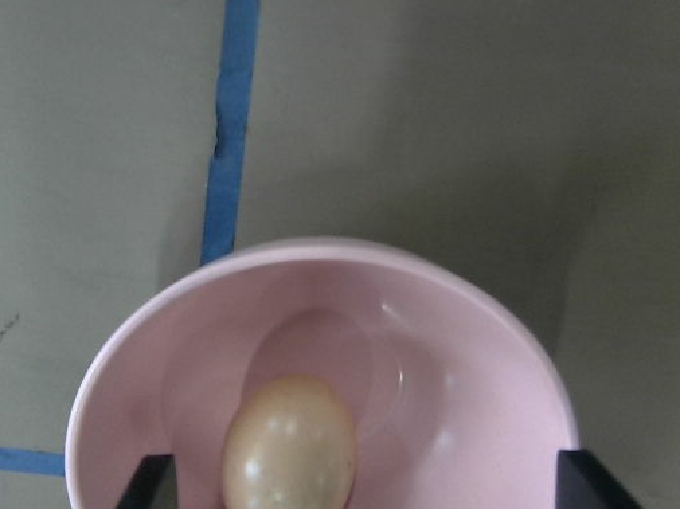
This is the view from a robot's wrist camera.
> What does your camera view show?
A pink bowl holding a tan, egg-shaped object sits on a grey surface marked with blue tape.
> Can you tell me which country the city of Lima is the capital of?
Peru
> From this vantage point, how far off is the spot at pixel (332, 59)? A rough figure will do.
18 cm
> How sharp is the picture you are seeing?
Somewhat soft and slightly blurry
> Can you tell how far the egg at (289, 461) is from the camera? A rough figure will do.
19 cm
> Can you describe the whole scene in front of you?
A glossy pink bowl with a smooth, tan, egg-like object inside is on a dull grey surface. Strips of blue tape run along the surface on the left side. Two dark gripper tips show at the bottom edge, one on each side of the bowl.
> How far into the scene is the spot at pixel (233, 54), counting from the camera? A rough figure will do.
18 cm
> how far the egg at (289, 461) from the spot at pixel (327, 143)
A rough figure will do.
10 cm
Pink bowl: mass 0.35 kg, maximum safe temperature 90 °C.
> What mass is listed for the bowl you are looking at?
0.35 kg
